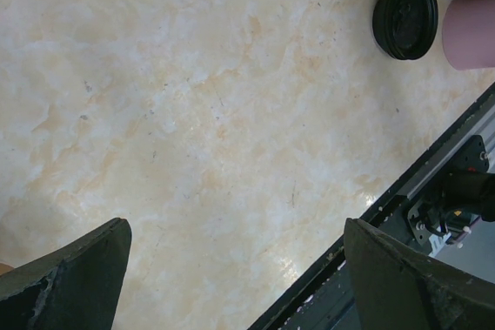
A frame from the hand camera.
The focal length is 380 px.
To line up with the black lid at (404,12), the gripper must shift right.
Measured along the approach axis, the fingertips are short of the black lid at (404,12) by 0.364 m.
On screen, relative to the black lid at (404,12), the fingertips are lower.
